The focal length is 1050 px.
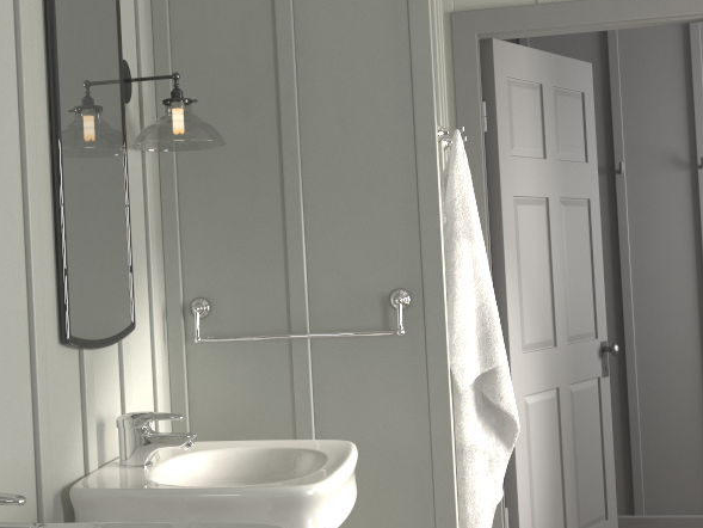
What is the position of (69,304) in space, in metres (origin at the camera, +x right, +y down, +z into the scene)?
(-0.59, 0.08, 2.17)

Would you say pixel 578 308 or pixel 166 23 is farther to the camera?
pixel 578 308

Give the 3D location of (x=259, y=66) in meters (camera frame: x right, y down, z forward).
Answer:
(-0.25, -0.54, 2.84)

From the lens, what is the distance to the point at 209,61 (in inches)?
113

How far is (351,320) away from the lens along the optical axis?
2814mm

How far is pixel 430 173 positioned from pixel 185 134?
667 millimetres

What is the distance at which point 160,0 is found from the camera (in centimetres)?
286

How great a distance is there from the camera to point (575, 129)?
4.31 meters

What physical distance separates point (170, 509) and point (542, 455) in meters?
2.20

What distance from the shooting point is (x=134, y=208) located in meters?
2.65

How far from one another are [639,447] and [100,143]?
3403 mm

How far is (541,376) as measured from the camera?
13.1ft

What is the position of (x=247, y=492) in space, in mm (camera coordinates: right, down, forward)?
(-201, 441, 2033)

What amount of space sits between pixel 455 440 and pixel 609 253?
2226mm

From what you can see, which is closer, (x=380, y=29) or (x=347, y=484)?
(x=347, y=484)

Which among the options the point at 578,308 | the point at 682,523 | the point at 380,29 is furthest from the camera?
the point at 682,523

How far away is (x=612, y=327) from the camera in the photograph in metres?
5.01

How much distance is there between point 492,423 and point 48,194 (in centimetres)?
145

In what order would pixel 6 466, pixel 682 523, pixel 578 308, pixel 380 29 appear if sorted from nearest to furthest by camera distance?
pixel 6 466 → pixel 380 29 → pixel 578 308 → pixel 682 523

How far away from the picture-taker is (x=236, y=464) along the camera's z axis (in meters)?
2.51

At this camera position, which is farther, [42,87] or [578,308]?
[578,308]

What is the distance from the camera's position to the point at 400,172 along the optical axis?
2794 mm

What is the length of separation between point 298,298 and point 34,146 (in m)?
0.97
